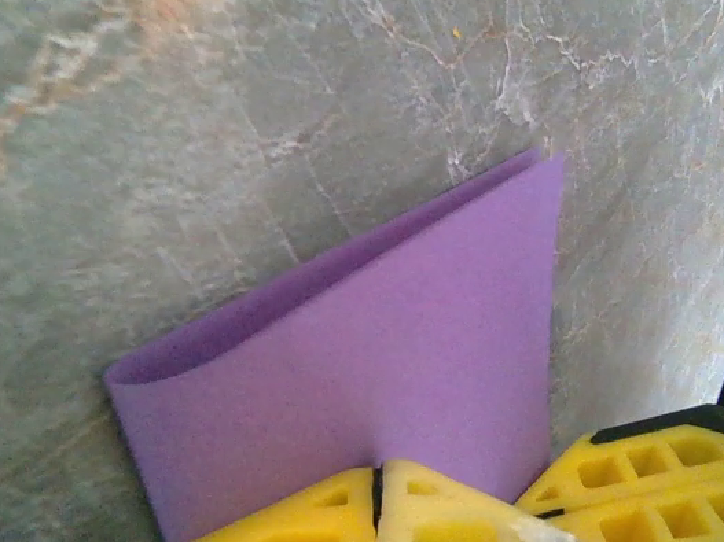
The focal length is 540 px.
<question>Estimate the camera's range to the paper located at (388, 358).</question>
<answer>Approx. 8.9 cm.</answer>
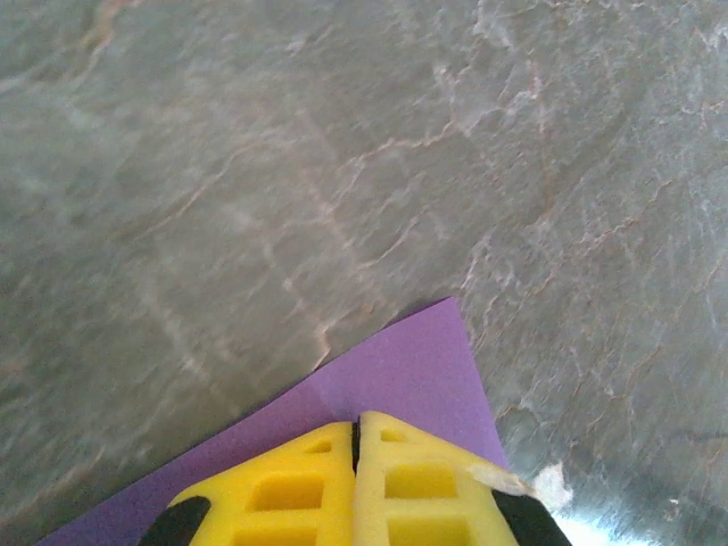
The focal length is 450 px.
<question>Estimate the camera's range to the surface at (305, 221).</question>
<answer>Approx. 8.5 cm.</answer>
